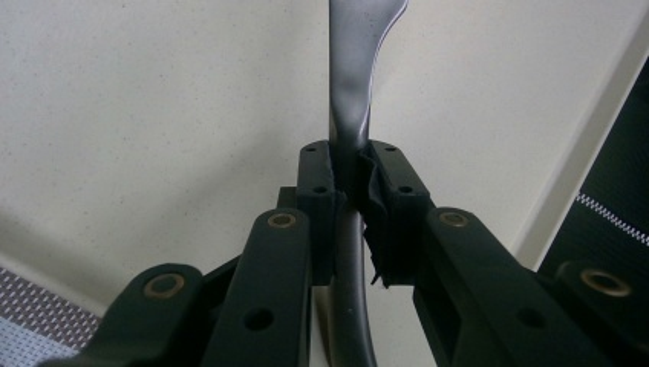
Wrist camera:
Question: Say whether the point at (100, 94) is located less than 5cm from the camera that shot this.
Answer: no

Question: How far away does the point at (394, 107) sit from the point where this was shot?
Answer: 14.2cm

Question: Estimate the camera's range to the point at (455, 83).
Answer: 15.6cm

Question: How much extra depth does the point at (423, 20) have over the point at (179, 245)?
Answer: 3.7cm

